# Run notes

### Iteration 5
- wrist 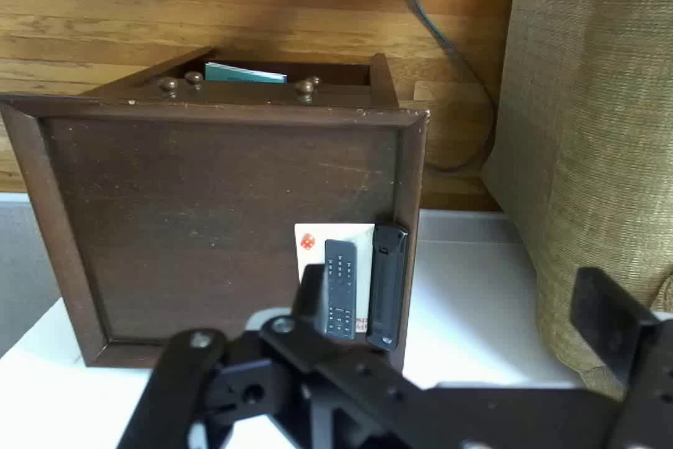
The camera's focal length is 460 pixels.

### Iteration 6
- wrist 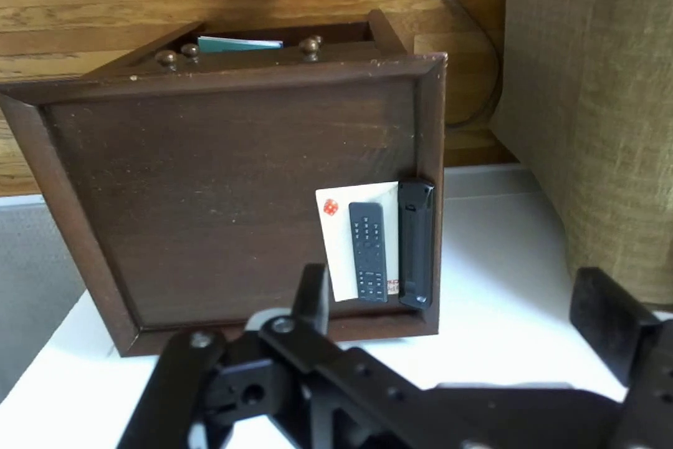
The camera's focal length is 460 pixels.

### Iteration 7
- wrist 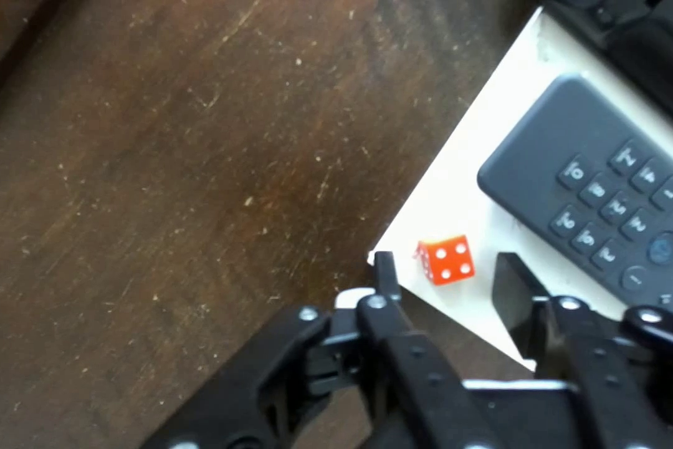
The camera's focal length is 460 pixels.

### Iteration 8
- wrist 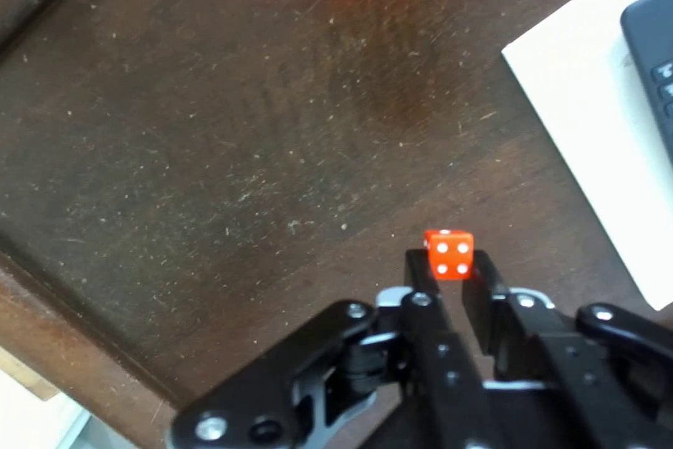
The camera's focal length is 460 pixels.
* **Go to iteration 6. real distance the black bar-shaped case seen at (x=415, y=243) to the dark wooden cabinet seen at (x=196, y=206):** 303 mm
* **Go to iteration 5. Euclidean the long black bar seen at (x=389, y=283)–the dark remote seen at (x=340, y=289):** 71 mm
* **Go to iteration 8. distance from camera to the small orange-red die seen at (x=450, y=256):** 161 mm
